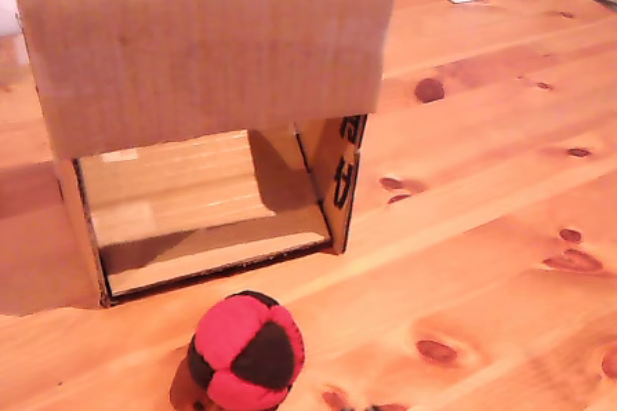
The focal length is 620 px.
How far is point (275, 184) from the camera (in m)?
0.39
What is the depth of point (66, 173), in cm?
28.1
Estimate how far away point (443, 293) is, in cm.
38.5
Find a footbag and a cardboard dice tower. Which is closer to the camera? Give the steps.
Footbag: at (249, 355), depth ≈ 28.8 cm
Cardboard dice tower: at (213, 48), depth ≈ 25.8 cm
Comparison: 25.8 < 28.8
Closer: cardboard dice tower
